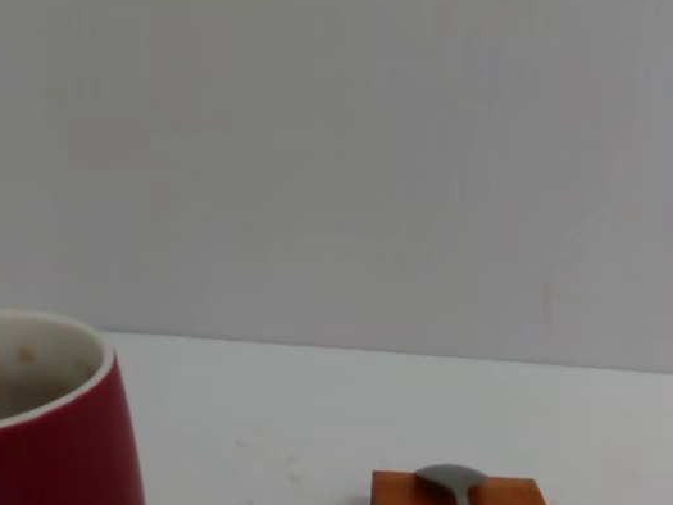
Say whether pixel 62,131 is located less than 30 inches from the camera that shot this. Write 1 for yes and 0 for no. 1
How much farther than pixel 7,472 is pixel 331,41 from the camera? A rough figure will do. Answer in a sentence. It's 9 inches farther away.
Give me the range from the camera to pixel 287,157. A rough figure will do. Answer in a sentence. I'd estimate 16 inches.
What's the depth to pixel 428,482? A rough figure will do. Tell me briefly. Around 11 inches.
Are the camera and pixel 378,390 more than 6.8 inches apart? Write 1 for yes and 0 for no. 1
